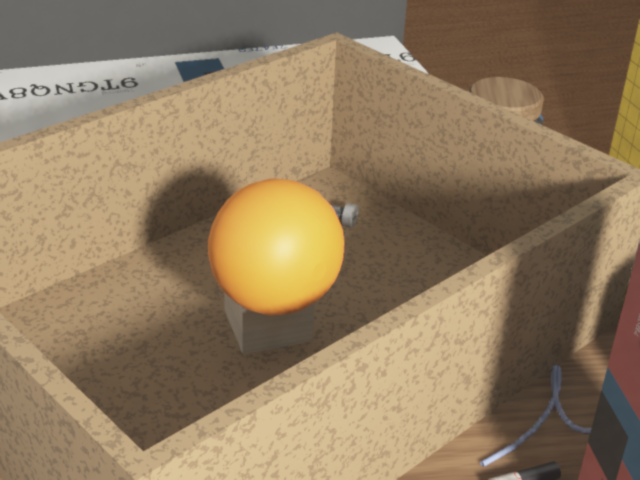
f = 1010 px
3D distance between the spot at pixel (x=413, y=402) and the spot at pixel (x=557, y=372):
15.0 centimetres
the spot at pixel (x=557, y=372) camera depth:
67.0 centimetres
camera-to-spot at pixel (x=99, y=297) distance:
71.8 centimetres
